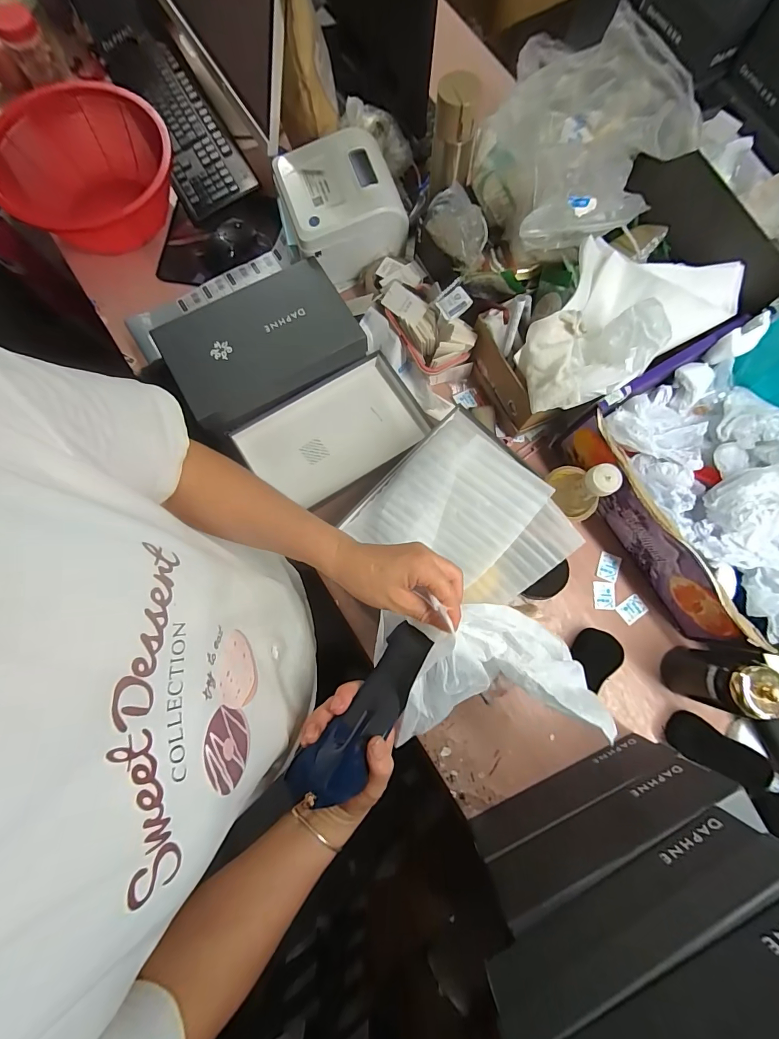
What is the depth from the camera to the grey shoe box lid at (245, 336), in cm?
64.5
